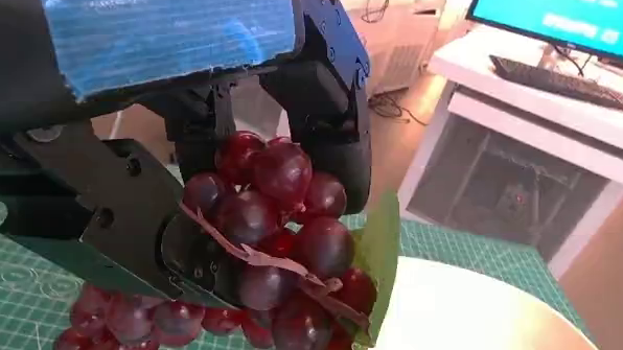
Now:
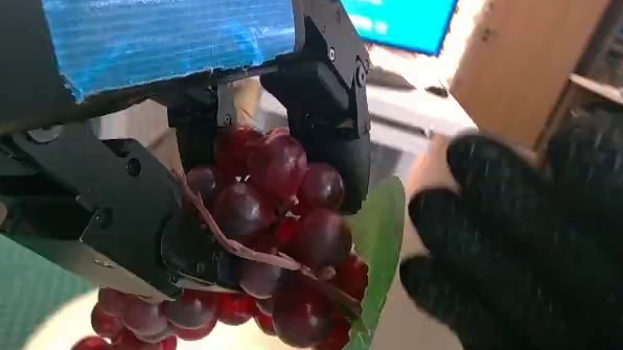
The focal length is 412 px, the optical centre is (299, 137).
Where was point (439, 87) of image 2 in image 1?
out of view
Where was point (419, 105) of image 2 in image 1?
out of view
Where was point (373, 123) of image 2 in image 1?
[583, 146]
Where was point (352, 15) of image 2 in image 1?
[574, 19]
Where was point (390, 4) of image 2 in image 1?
out of view
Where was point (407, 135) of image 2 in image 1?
out of view
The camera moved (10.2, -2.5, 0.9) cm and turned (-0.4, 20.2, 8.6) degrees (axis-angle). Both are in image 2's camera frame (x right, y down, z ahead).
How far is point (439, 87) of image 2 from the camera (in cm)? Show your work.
In image 1: out of view, so can't triangulate
Estimated depth ≈ 147.6 cm
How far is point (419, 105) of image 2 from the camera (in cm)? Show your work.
In image 1: out of view, so can't triangulate
Estimated depth ≈ 126.1 cm
